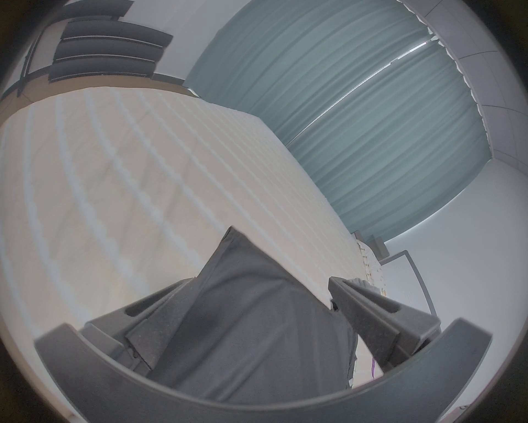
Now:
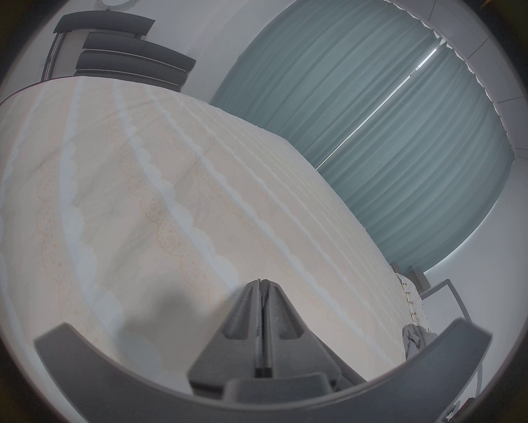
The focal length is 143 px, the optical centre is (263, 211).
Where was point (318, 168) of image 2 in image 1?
[289, 144]
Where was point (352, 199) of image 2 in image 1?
[319, 173]
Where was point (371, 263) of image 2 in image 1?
[321, 225]
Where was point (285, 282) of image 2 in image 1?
[239, 222]
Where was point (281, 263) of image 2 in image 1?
[237, 213]
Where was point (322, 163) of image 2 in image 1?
[293, 140]
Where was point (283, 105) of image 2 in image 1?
[260, 82]
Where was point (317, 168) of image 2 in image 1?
[287, 146]
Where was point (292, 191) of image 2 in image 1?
[252, 170]
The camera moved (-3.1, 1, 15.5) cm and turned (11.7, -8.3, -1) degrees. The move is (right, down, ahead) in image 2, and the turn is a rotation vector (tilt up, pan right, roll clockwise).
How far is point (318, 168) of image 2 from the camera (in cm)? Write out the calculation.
Match in image 1: (289, 144)
Lens distortion: small
With the camera's turn undone = (289, 144) rotated by (-11.7, 8.3, 1) degrees = (309, 176)
Shift in x = 309 - 318 = -9 px, too small to triangulate
Depth by eye ~ 128.4 cm
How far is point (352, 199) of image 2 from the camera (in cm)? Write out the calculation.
Match in image 1: (319, 173)
Lens distortion: too large to triangulate
Depth by eye ~ 120.7 cm
